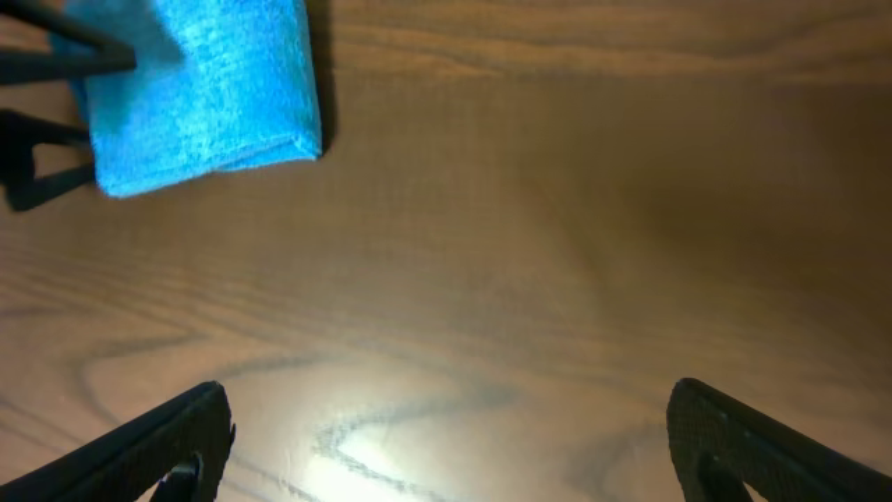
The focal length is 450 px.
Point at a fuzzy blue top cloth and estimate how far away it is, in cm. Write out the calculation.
Location: (212, 110)
Edges: (82, 100), (311, 70)
Apparent size = √((311 - 82)² + (100 - 70)²) = 231 px
Actual size ≈ 15.0 cm
Distance from the camera = focal length · actual size / apparent size = 450 · 15.0 / 231 = 29.2 cm
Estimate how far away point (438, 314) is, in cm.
25.3
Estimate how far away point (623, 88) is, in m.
0.25
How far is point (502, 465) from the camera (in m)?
0.23
